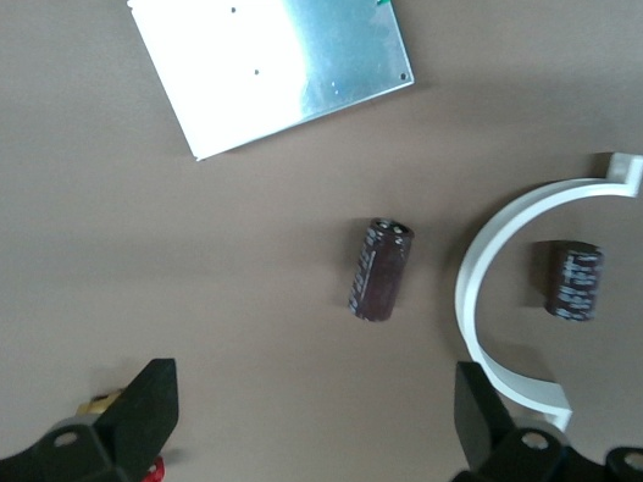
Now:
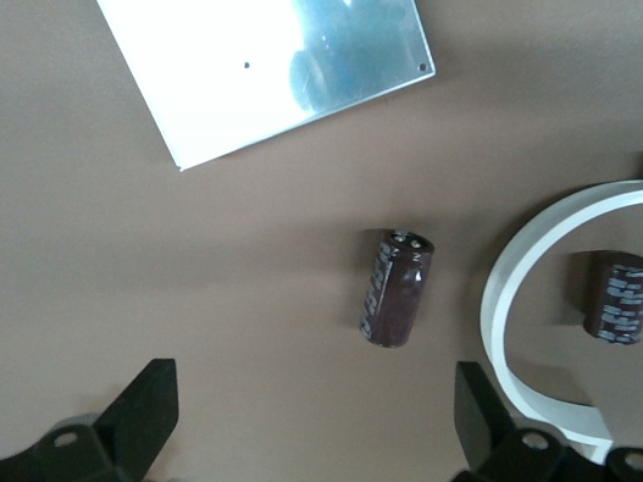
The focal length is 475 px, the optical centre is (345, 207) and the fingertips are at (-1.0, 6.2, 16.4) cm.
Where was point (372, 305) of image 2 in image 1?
[359, 284]
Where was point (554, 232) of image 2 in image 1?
[518, 219]
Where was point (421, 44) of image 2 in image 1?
[402, 57]
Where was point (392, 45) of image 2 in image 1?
[378, 58]
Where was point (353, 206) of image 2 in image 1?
[344, 198]
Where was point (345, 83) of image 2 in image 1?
[339, 89]
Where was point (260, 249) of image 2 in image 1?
[262, 236]
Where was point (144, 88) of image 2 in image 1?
[170, 89]
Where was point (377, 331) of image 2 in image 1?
[363, 306]
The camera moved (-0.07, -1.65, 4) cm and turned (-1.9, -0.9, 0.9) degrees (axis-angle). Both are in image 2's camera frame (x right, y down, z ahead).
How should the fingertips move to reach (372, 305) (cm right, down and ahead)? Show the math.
Match in image 1: (359, 284)
Lens distortion: small
Without the rotation = (359, 284) rotated by (1.9, 0.9, -0.9) degrees = (367, 268)
Shift in y = 268 - 305 = -37 px
Pixels from centre = 268 - 207 = 61 px
Depth = (focal length * move down - pixels from centre * move ahead) / shift = (475 * (-1.65) - 61 * 4) / (-37) = (-783.75 - 244) / (-37) = -1027.75 / (-37) = 27.8 cm
Right of the camera = (x - centre x) * depth / focal length = (372 - 345) * 27.8 / 475 = 1.6 cm
Down from the camera = (y - centre y) * depth / focal length = (305 - 207) * 27.8 / 475 = 5.7 cm
From the fingertips = (right, down, depth) - fingertips = (1.6, 5.7, 27.8) - (-1.0, 6.2, 16.4) = (2.6, -0.5, 11.4) cm
Between the fingers? no
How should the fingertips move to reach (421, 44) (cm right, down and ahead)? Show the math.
Match in image 1: (402, 57)
Lens distortion: small
Without the rotation = (402, 57) rotated by (1.9, 0.9, -0.9) degrees = (408, 38)
Shift in x = 408 - 421 = -13 px
Pixels from centre = 408 - 345 = 63 px
Depth = (focal length * move right - pixels from centre * move ahead) / shift = (475 * (-0.07) - 63 * 4) / (-13) = (-33.25 - 252) / (-13) = -285.25 / (-13) = 21.9 cm
Right of the camera = (x - centre x) * depth / focal length = (421 - 345) * 21.9 / 475 = 3.5 cm
Down from the camera = (y - centre y) * depth / focal length = (44 - 207) * 21.9 / 475 = -7.5 cm
From the fingertips = (right, down, depth) - fingertips = (3.5, -7.5, 21.9) - (-1.0, 6.2, 16.4) = (4.5, -13.7, 5.5) cm
Between the fingers? no
